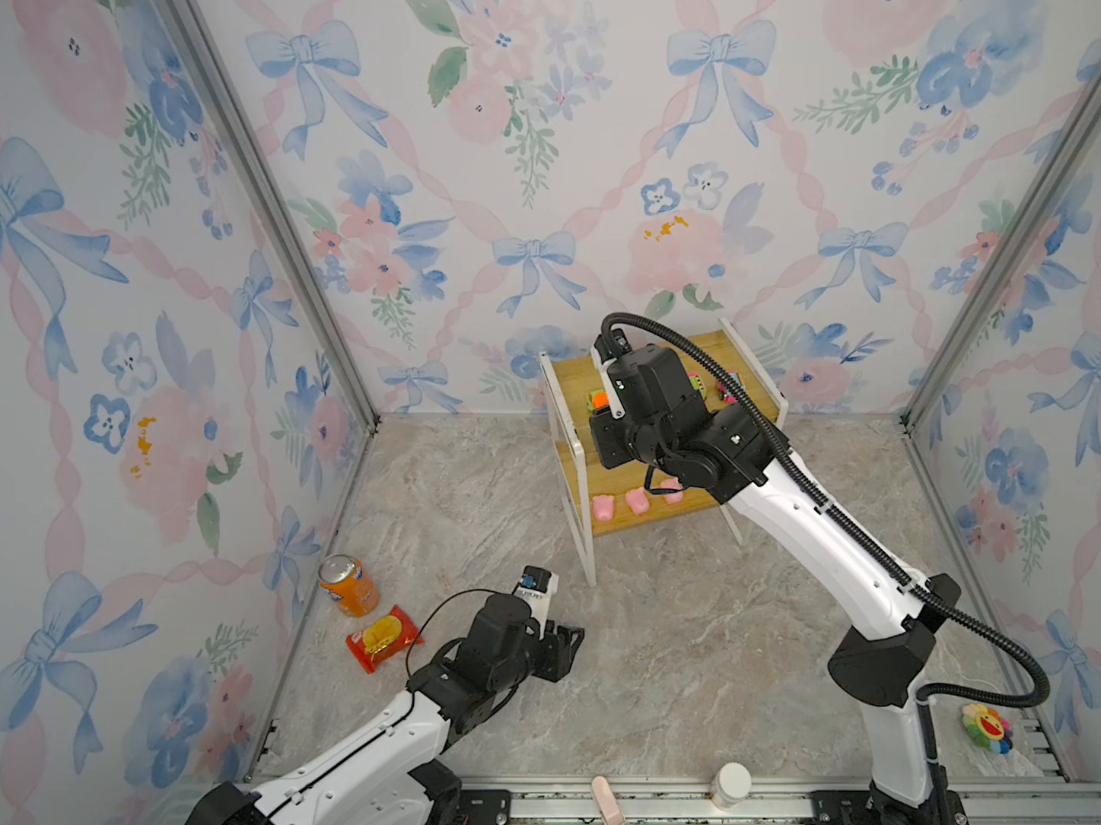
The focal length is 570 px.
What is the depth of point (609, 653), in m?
0.905
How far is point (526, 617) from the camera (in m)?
0.667
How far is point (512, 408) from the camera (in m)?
1.230
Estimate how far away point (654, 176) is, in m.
0.880
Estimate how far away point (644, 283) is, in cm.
101.9
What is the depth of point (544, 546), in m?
1.026
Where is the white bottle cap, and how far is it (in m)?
(733, 783), 0.717 m
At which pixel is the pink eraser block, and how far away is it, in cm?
(604, 791), 75.4 cm
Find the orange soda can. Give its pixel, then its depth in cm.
(348, 581), 86.7 cm
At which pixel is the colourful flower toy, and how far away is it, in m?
(992, 731), 0.811 m
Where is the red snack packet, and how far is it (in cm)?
(388, 638), 88.1 cm
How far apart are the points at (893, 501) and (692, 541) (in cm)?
40.3
